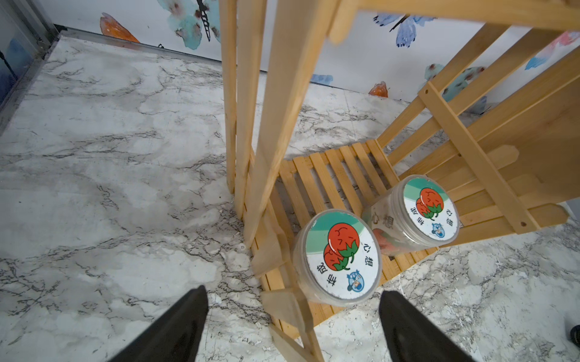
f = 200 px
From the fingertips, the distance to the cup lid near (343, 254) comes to 9.2 cm.
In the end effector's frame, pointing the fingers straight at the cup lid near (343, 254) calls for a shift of 4.4 cm right and 4.2 cm down.
